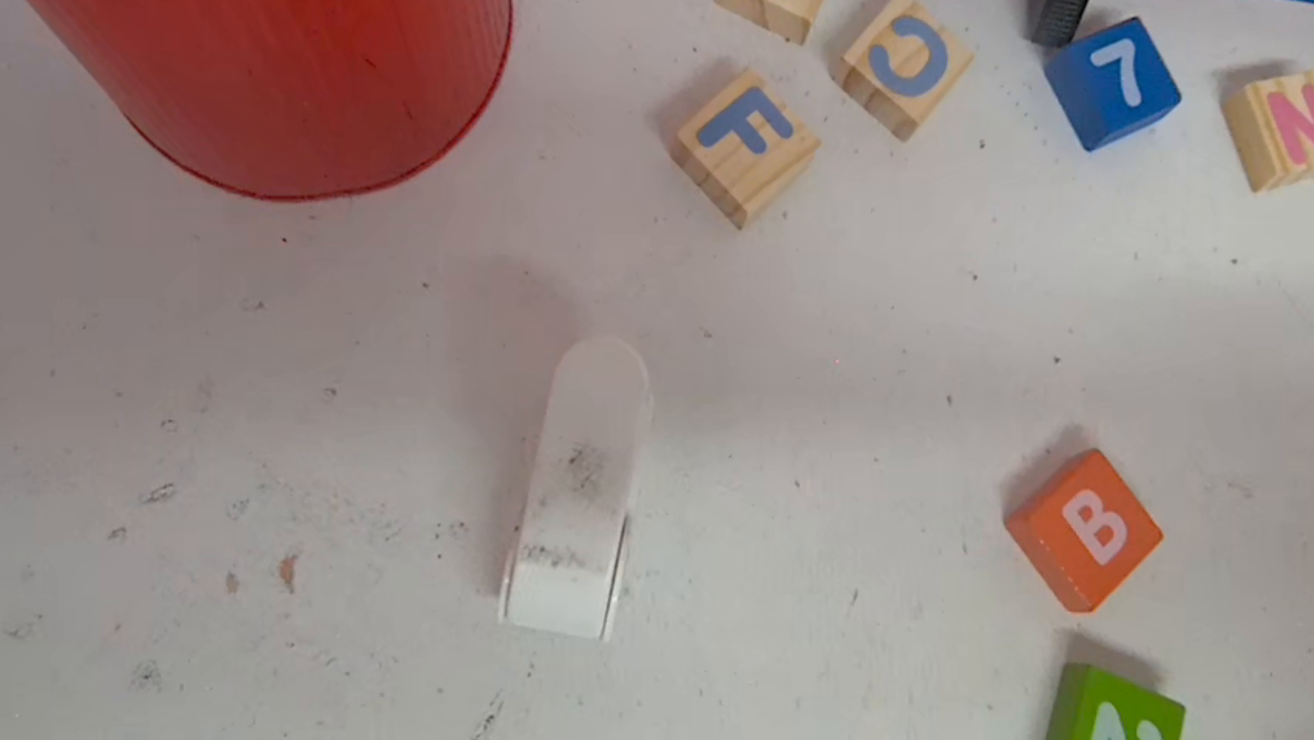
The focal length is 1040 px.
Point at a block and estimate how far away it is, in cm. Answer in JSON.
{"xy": [1084, 532], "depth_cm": 28.0}
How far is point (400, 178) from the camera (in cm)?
27.5
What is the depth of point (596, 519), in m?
0.23
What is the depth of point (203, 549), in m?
0.25
